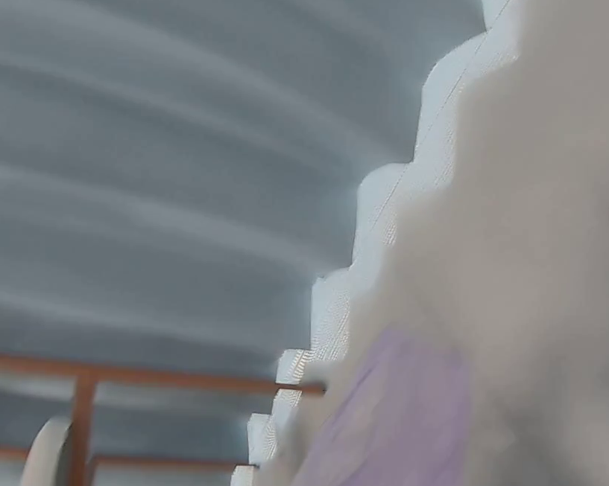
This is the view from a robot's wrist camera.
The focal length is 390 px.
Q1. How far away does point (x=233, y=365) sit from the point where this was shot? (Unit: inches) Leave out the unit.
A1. 28.9

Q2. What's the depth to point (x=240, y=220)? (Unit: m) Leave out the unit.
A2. 0.529

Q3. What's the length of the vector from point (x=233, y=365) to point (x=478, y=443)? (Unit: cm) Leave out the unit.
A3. 51.5

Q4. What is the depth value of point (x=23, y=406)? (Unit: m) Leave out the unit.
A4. 0.626

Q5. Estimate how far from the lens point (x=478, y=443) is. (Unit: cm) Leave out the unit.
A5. 33.1

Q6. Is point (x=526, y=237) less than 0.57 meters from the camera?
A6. yes

